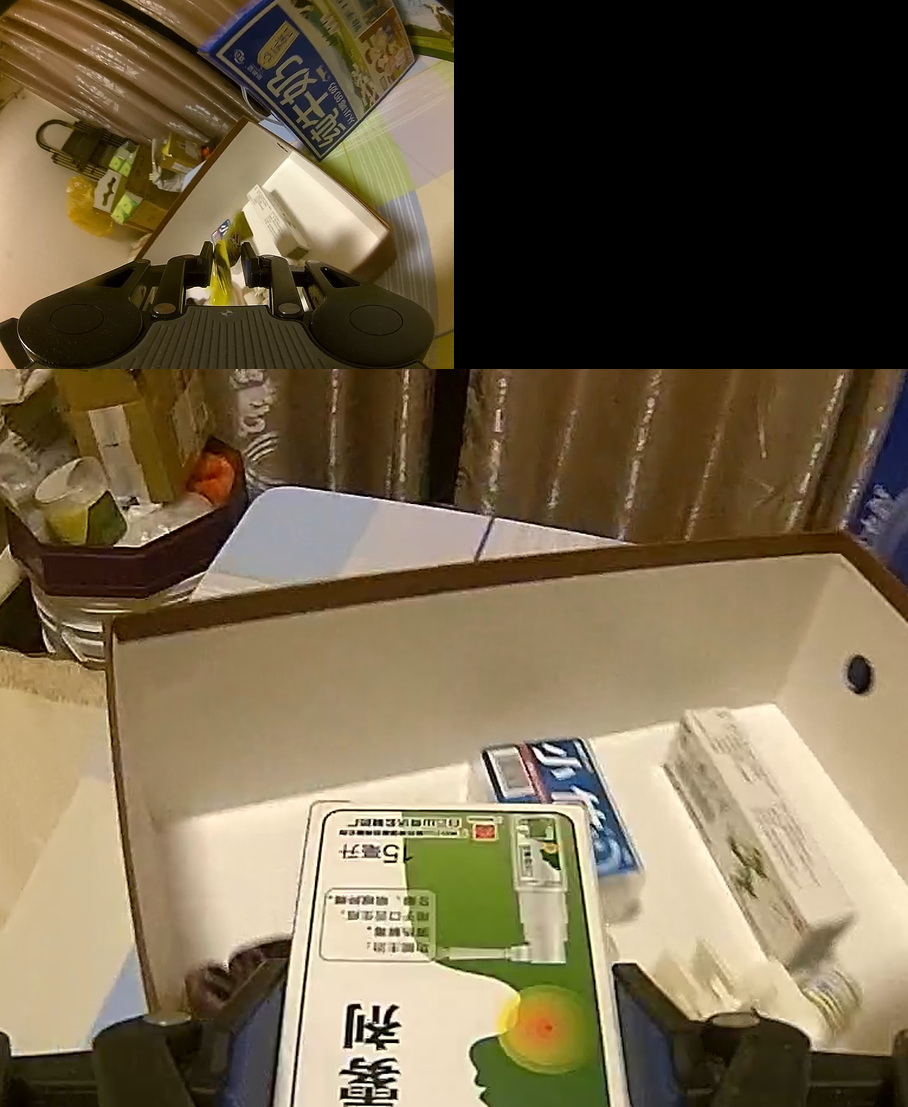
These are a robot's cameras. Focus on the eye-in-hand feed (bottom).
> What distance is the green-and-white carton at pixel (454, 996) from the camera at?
Approx. 108 mm
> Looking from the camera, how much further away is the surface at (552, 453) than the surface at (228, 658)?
Approx. 1151 mm
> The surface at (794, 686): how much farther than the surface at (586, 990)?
Approx. 342 mm
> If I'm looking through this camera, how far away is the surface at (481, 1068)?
Approx. 99 mm
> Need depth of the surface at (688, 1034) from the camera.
Approx. 100 mm
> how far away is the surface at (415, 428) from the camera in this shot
Approx. 1421 mm
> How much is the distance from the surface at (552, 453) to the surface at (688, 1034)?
Approx. 1479 mm
